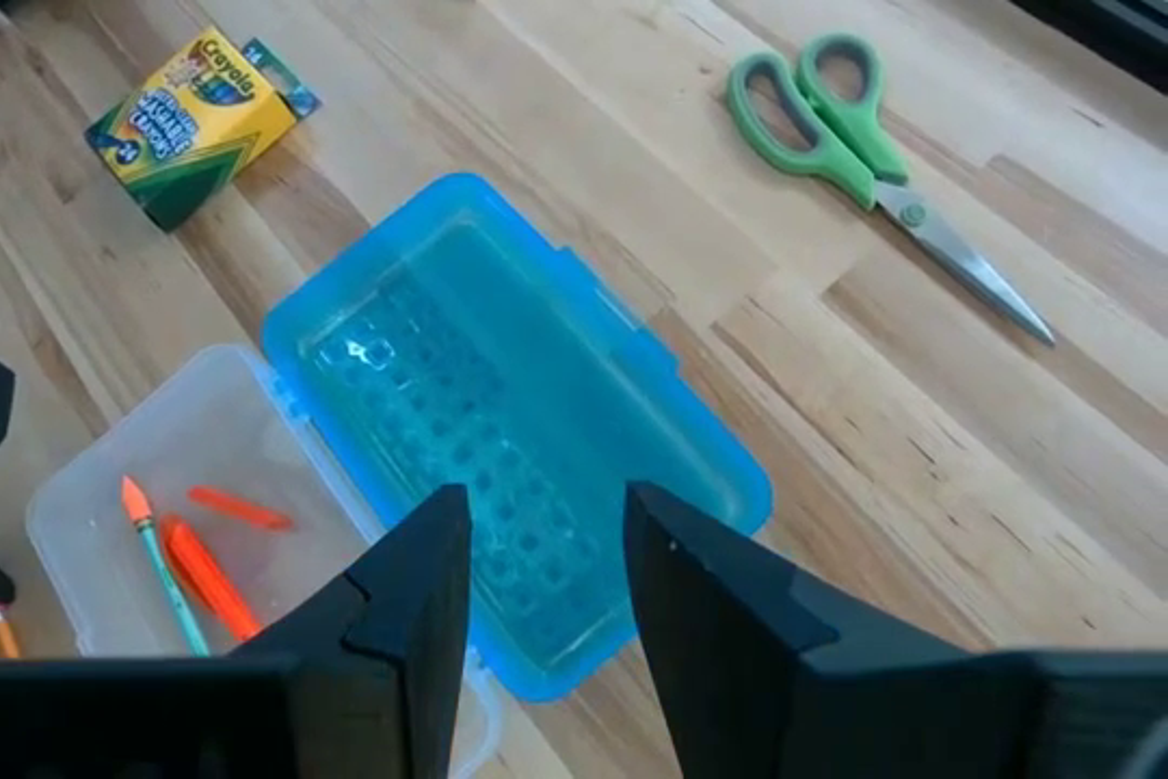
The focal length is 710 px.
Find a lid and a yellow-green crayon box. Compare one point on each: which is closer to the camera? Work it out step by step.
Lid: pixel (472, 368), depth ≈ 34.6 cm
Yellow-green crayon box: pixel (223, 98), depth ≈ 39.1 cm
Comparison: 34.6 < 39.1
Closer to the camera: lid
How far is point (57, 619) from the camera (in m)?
0.347
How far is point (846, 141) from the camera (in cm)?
34.7
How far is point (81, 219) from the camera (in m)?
0.420
